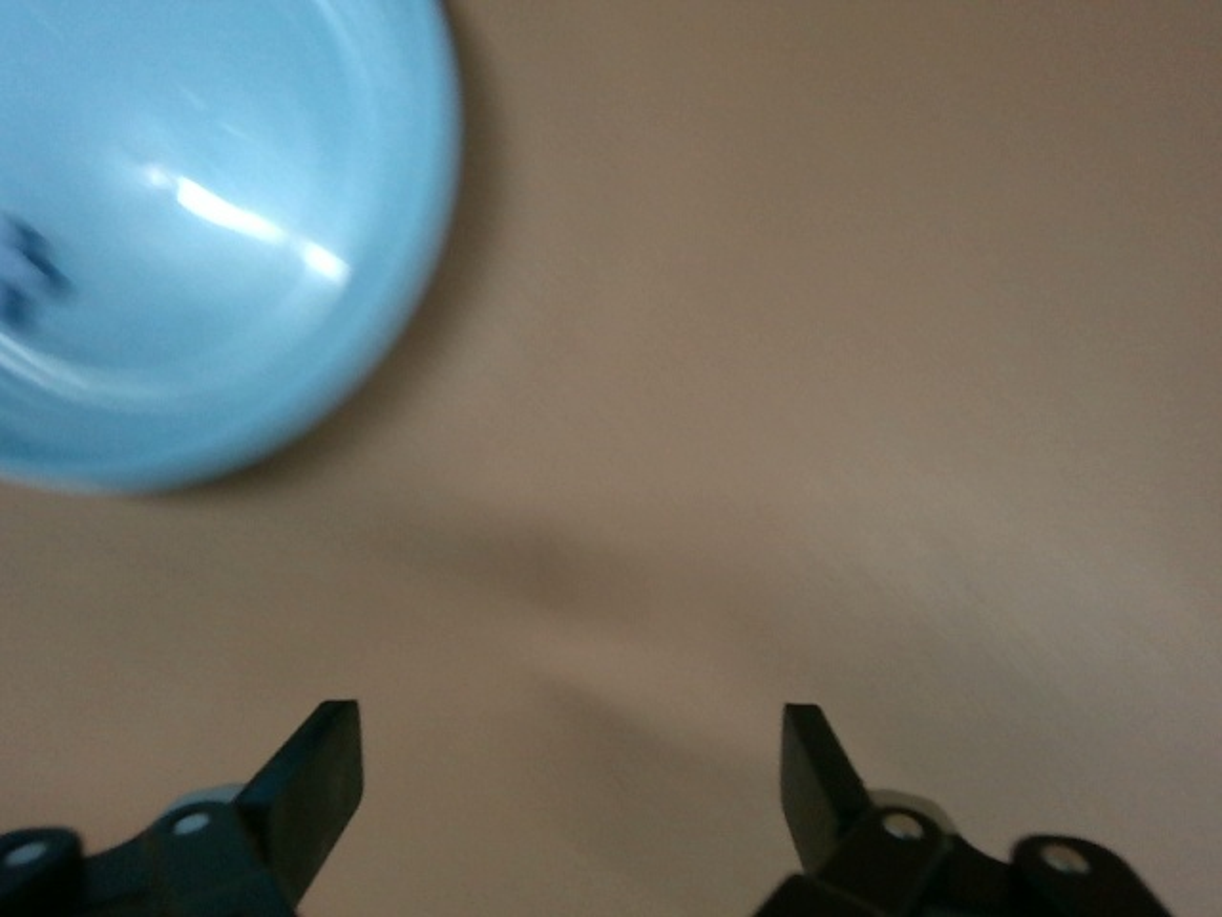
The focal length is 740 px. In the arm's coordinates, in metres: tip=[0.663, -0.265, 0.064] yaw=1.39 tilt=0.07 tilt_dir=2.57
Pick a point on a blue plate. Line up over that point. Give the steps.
Blue plate: at (231, 170)
Where the gripper would land: (578, 663)
Gap right in the picture: about -0.099 m
Gap up in the picture: about 0.150 m
Picture right, in the arm's axes = (cos(yaw), sin(yaw)) = (cos(1.39), sin(1.39)) = (0.180, 0.984)
Picture up, in the arm's axes = (-sin(yaw), cos(yaw)) = (-0.984, 0.180)
Move = gap right * picture right + gap up * picture up = -0.099 * (0.180, 0.984) + 0.150 * (-0.984, 0.180) = (-0.165, -0.070) m
New position = tip + move = (0.663, -0.265) + (-0.165, -0.070) = (0.498, -0.335) m
Distance to move = sqrt((-0.165)^2 + (-0.070)^2) = 0.179 m
Already lined up (within 0.02 m)? 0.179 >= 0.02, so no
